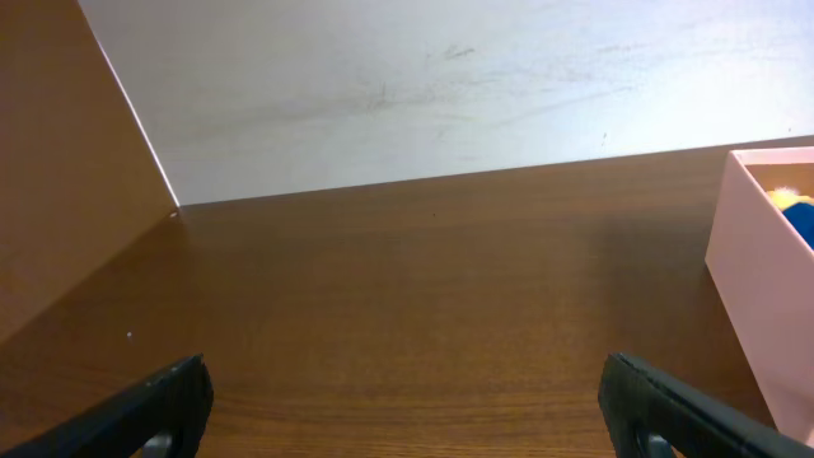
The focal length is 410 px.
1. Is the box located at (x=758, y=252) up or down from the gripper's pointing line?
down
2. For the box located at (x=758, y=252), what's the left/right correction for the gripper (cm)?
22.1 cm to the right
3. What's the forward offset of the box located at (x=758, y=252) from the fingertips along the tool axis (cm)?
15.5 cm
